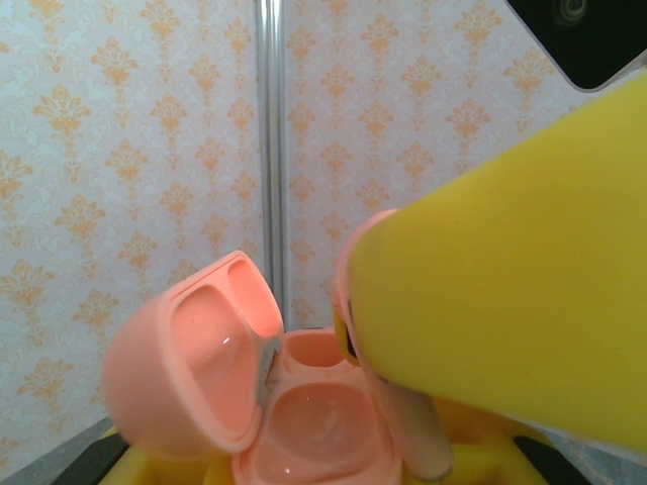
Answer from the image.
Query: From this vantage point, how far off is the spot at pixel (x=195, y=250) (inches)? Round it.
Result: 25 inches
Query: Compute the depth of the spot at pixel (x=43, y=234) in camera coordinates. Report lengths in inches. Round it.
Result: 18 inches
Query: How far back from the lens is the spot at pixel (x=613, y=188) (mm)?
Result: 31 millimetres
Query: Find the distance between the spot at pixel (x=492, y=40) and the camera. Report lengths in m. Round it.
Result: 0.52 metres
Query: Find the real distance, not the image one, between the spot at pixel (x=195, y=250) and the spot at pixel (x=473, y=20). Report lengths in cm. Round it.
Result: 52 centimetres
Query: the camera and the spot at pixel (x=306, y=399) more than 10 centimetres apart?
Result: no
